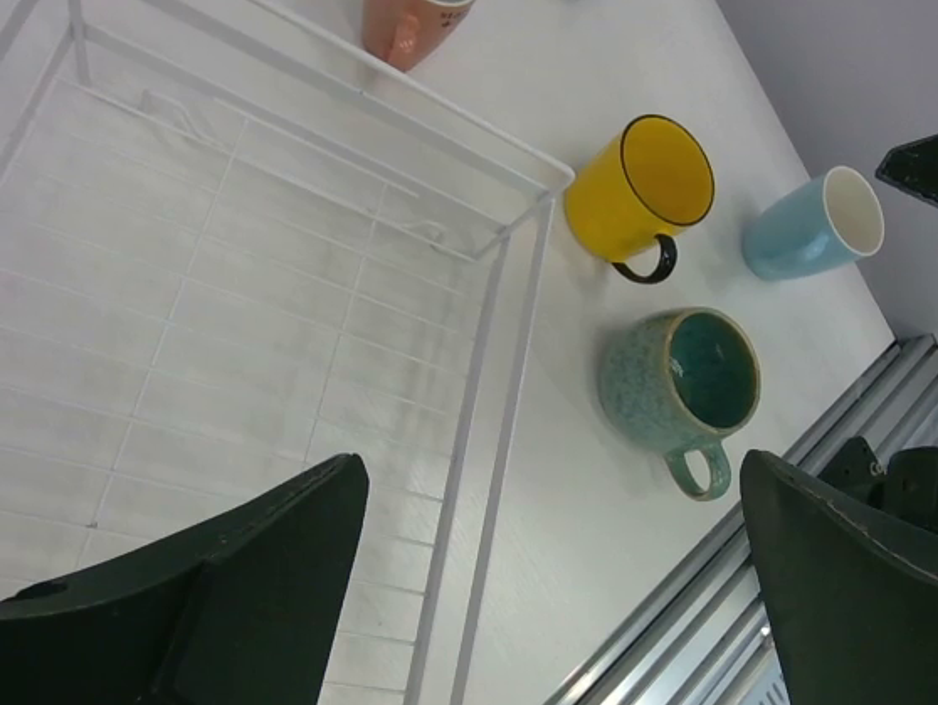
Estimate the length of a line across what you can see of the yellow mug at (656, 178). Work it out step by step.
True span ≈ 11.4 cm
Endpoints: (600, 257), (688, 135)
Apparent span = √((688 − 600)² + (257 − 135)²) = 150 px
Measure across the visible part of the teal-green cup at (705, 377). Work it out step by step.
True span ≈ 11.2 cm
Endpoints: (641, 445), (745, 336)
Apparent span = √((745 − 641)² + (445 − 336)²) = 151 px
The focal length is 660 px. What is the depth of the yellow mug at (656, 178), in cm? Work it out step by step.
Distance = focal length × true span ÷ apparent span = 660 × 11.4 ÷ 150 = 50.2 cm
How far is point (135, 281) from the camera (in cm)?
36.7
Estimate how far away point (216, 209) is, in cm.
39.7
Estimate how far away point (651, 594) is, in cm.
50.1
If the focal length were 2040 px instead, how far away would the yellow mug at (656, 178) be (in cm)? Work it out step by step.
Distance = focal length × true span ÷ apparent span = 2040 × 11.4 ÷ 150 = 155.0 cm
